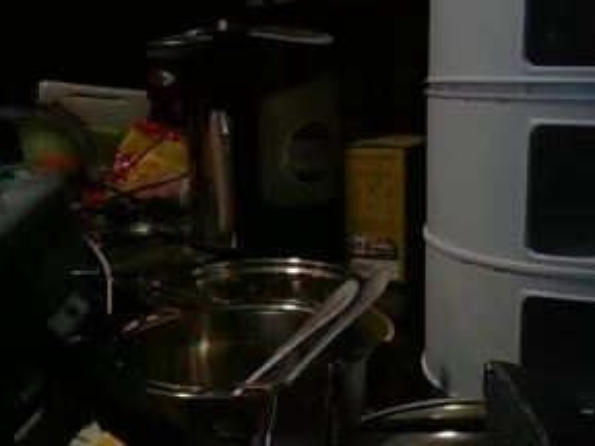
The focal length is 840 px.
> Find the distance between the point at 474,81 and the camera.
499 millimetres
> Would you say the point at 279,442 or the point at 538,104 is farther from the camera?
the point at 538,104
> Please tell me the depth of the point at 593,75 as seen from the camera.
454 millimetres
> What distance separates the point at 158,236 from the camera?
971 millimetres
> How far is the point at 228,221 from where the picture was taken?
845 millimetres
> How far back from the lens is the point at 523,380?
101 millimetres
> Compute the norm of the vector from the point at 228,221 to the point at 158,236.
156 millimetres
